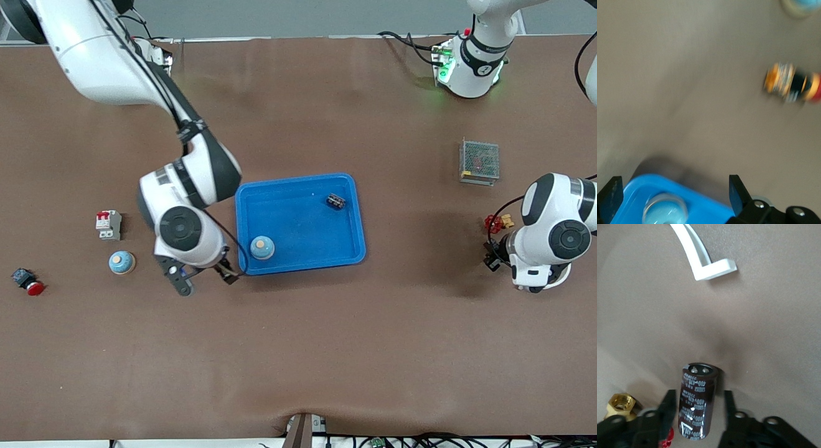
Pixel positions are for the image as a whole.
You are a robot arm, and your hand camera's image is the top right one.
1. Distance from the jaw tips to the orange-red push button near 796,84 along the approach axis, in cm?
8.5
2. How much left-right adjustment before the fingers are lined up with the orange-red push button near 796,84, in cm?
right 15.7
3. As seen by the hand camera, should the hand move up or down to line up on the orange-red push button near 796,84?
up
